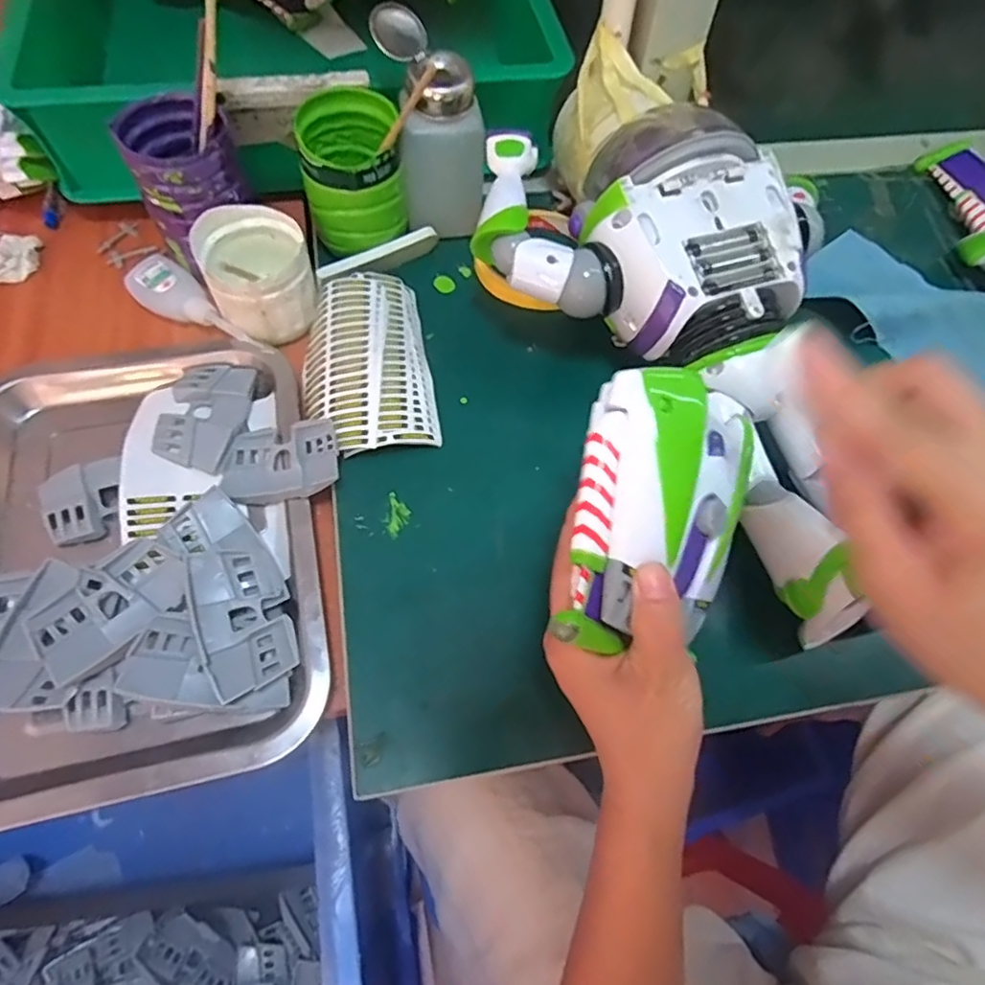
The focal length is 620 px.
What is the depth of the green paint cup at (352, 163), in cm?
39.8
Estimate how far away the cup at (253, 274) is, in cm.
39.2
